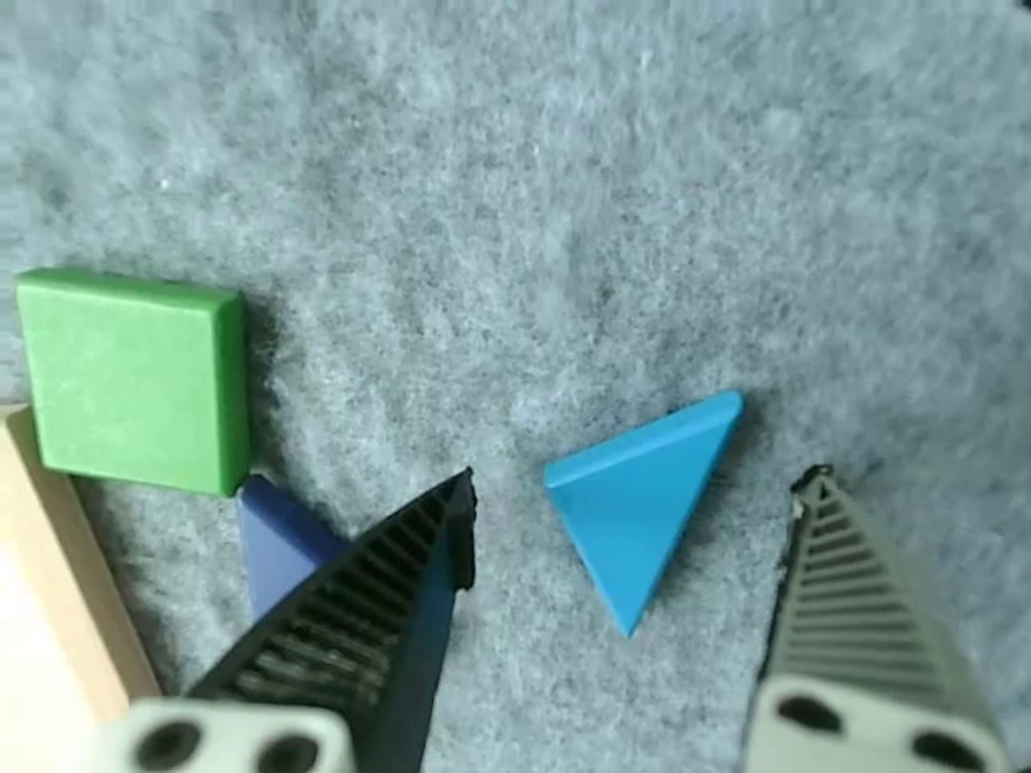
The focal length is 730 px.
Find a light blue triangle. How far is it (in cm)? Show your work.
Location: (629, 491)
Edges: (569, 457), (689, 517)
Span in pixels = sqrt((689 - 569)^2 + (517 - 457)^2) = 134 px
Actual span ≈ 2.1 cm
Distance from the camera = focal length * actual span / span in pixels = 730 * 2.1 / 134 = 11.4 cm
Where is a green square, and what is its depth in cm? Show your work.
Location: (134, 361)
Edges: (118, 477), (145, 282)
Span in pixels = sqrt((145 - 118)^2 + (477 - 282)^2) = 197 px
Actual span ≈ 3.4 cm
Distance from the camera = focal length * actual span / span in pixels = 730 * 3.4 / 197 = 12.6 cm
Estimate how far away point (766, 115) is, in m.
0.102
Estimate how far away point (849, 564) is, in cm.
9.7
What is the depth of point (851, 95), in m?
0.100
